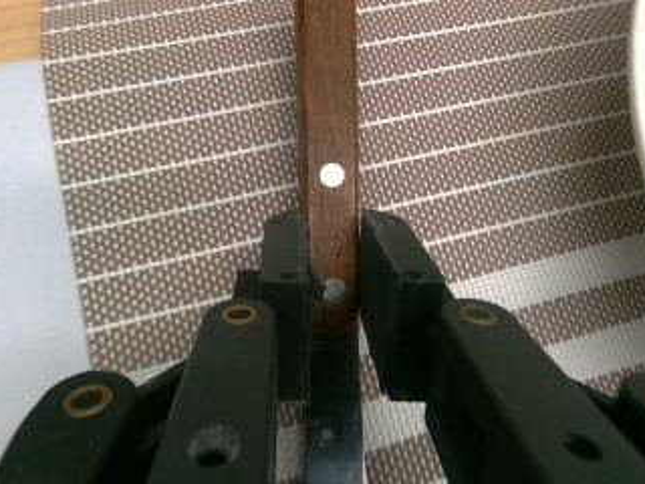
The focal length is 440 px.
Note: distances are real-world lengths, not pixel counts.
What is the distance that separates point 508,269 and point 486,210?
0.018 meters

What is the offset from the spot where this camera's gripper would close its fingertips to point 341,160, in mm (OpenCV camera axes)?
(3, -21, -11)

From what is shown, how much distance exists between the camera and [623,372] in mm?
126

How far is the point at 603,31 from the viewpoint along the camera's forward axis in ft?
0.501

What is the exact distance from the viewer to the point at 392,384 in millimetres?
85

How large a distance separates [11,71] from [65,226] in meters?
0.050

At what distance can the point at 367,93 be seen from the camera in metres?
0.135

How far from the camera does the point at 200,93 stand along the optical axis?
12.6cm

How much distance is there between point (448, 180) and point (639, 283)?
6.2 cm

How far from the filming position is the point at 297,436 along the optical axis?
3.70 inches

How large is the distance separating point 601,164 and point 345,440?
0.114m

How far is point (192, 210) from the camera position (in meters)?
0.118

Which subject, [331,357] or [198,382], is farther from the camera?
[331,357]

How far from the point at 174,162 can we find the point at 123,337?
0.049 meters

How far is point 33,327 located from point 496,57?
157 millimetres

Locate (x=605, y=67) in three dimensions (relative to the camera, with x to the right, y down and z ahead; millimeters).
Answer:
(92, -57, 149)

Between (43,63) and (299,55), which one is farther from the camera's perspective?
(43,63)

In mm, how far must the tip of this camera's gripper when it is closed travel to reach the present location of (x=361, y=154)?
35

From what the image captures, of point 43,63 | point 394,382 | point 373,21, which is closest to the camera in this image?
point 394,382

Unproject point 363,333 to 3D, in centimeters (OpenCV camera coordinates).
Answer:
(0.9, 2.1, 10.3)

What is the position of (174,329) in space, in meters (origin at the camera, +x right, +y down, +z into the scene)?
(-0.038, 0.023, 0.110)

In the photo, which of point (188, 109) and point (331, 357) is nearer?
point (331, 357)

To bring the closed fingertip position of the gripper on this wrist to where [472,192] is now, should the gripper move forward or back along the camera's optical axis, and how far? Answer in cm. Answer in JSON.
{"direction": "forward", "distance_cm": 2.0}

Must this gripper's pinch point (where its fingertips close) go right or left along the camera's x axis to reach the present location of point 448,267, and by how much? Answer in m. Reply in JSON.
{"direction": "right", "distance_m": 0.034}

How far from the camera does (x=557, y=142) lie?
0.459ft

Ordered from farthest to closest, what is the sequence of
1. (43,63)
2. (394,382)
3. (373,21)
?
(373,21)
(43,63)
(394,382)

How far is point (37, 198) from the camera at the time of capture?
11.2 cm
